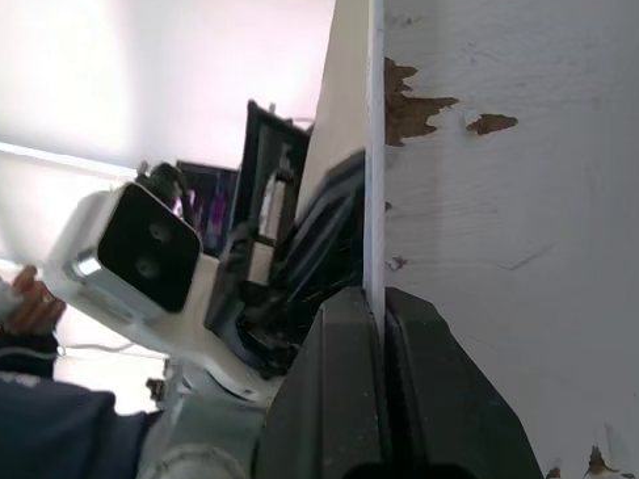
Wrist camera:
Is the point at column 206, row 379 farther from the camera than the point at column 595, row 120, or is it the other way around? Use a full sentence.
Of the point at column 206, row 379 and the point at column 595, row 120, the one with the larger depth is the point at column 206, row 379.
How much distance separates the camera from the point at column 575, row 415 (cm)? Use a full sentence.
From the lens, the point at column 575, row 415 is about 10.3 cm away.
camera to the point at column 631, row 314 distance pls
Measure in cm. Use a full sentence.
The camera sees the point at column 631, row 314 at a depth of 10.7 cm.
